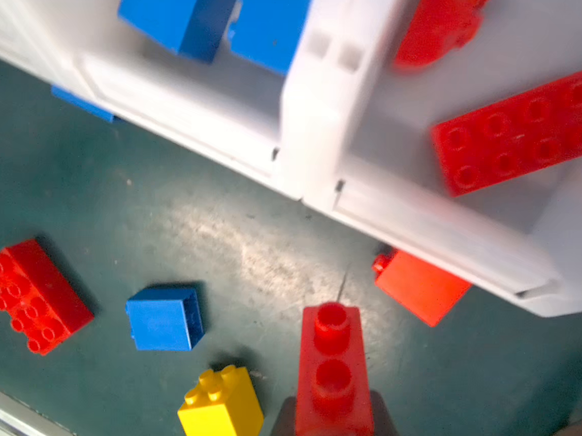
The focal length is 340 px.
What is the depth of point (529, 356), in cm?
19.1
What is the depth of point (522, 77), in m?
0.158
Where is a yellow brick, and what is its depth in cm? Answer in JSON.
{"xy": [221, 416], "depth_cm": 19.6}
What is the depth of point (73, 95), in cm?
18.7
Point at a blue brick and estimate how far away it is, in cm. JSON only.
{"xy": [164, 310], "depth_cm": 20.6}
